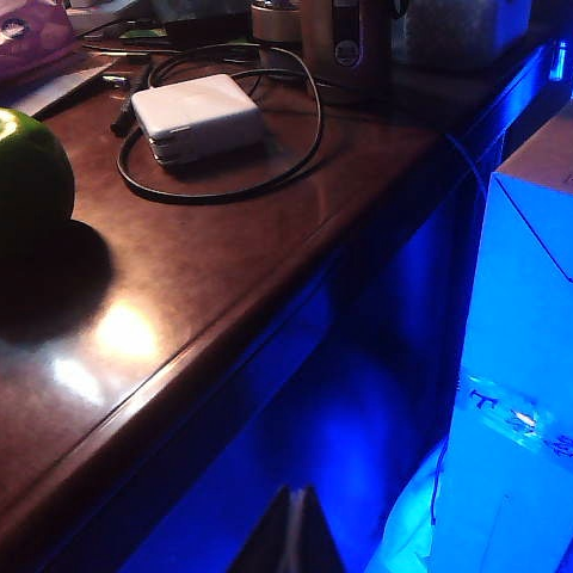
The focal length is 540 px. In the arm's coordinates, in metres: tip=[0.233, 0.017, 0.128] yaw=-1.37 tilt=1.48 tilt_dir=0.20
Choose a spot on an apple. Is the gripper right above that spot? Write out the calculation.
Apple: pixel (12, 182)
Going straight down, the gripper lands: below the picture
Offset right in the picture ≈ -0.167 m
Offset up in the picture ≈ 0.196 m
Picture right, in the arm's axes = (cos(yaw), sin(yaw)) = (cos(-1.37), sin(-1.37)) = (0.199, -0.980)
Picture up, in the arm's axes = (-sin(yaw), cos(yaw)) = (0.980, 0.199)
Move = offset right · picture right + offset up · picture up = -0.167 · (0.199, -0.980) + 0.196 · (0.980, 0.199) = (0.159, 0.203) m
New position = tip + move = (0.233, 0.017) + (0.159, 0.203) = (0.392, 0.220) m
Distance to move = √(0.159² + 0.203²) = 0.258 m
Lined up (within 0.02 m)? 0.258 ≥ 0.02, so no
